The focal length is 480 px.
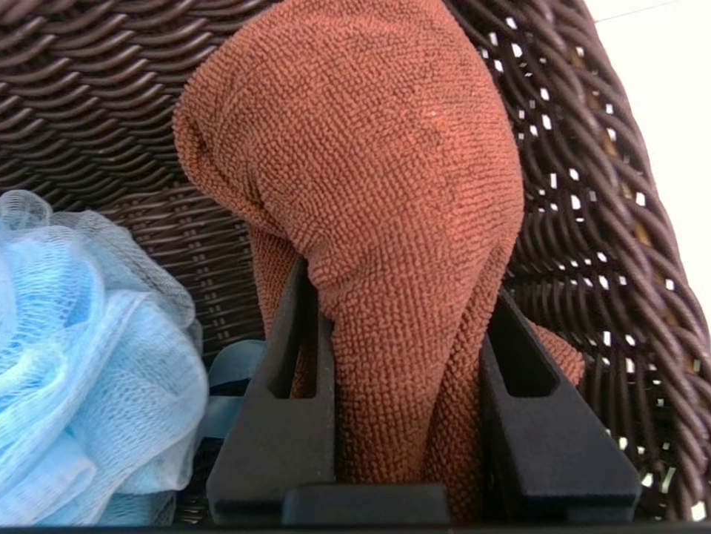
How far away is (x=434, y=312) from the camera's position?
0.077m

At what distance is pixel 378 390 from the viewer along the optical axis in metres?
0.078

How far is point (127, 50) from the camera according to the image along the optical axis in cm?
14.4

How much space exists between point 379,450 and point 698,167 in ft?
0.794

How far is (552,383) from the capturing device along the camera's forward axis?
79 millimetres

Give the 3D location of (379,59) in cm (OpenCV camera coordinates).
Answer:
(0.4, -3.5, 8.1)

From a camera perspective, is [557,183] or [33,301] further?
[557,183]

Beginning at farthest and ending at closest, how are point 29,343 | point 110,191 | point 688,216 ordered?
point 688,216 > point 110,191 > point 29,343

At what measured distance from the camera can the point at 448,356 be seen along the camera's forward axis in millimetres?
81

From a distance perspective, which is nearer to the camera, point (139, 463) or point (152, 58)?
point (139, 463)

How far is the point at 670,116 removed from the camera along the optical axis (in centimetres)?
24.1

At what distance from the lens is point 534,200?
14.8 cm

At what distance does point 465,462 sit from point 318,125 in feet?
0.202

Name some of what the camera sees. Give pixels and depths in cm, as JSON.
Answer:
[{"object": "blue bath puff", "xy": [9, 357], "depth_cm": 10.6}]

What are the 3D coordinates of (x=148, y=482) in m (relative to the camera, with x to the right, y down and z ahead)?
(-0.053, 0.055, 0.121)

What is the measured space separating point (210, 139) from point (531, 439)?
76mm

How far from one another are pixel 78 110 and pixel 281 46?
11.4 cm

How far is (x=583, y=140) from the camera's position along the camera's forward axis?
0.397ft
